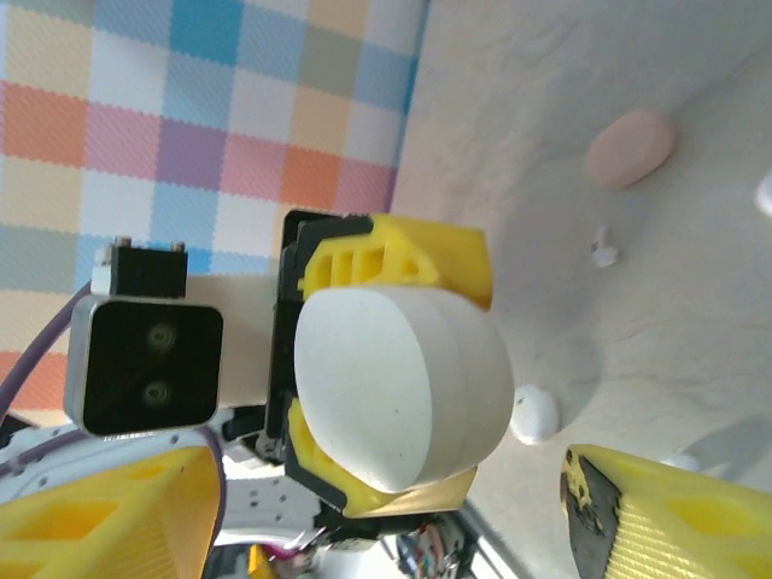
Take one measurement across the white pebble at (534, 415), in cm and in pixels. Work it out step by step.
True size ~ 4.7 cm
Edges: (534, 386), (534, 444)
Size in the image = 444 - 386 = 58 px
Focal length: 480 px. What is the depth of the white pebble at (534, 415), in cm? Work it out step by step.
Distance from the camera = focal length * true size / size in the image = 480 * 4.7 / 58 = 38.9 cm
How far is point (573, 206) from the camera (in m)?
0.396
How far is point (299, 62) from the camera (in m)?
0.692
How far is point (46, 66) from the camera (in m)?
0.586
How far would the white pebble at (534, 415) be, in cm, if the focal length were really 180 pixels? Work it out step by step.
Distance from the camera = focal length * true size / size in the image = 180 * 4.7 / 58 = 14.6 cm
